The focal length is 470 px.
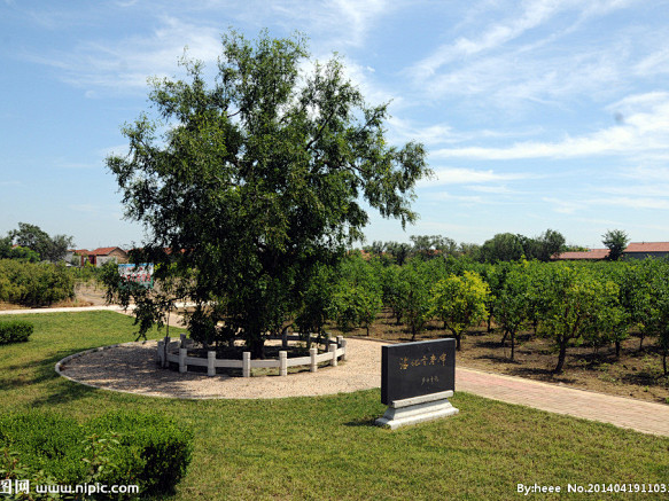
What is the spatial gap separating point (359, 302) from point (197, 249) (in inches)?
468

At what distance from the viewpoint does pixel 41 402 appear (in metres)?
12.7

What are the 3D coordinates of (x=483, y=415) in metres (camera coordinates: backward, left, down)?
(-11.11, -3.58, 3.96)

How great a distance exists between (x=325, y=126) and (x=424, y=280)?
43.6 feet

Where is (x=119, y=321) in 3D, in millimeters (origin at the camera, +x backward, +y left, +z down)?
(-29602, 13345, 4427)

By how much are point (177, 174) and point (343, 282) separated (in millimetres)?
7847

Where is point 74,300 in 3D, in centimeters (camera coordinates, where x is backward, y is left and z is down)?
(-3769, 2057, 399)

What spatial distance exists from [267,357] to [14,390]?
834cm

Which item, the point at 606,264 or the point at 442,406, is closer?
the point at 442,406

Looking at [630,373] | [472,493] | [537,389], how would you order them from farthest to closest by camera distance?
[630,373], [537,389], [472,493]

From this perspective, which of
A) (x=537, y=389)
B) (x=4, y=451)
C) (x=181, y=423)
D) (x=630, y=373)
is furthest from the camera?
(x=630, y=373)

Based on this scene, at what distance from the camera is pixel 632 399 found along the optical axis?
13.2 metres

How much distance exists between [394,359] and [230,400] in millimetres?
4721

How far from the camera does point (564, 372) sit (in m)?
17.0

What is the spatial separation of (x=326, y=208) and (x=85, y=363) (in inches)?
420

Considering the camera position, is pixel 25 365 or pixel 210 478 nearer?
pixel 210 478

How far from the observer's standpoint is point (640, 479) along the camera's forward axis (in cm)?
755

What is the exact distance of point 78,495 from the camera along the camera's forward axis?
5465mm

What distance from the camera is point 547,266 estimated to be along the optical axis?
117ft

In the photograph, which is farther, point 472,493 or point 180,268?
point 180,268

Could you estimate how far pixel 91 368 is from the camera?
16.8 m

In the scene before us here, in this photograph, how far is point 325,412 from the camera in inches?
452

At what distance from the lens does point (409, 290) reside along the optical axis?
25682 mm
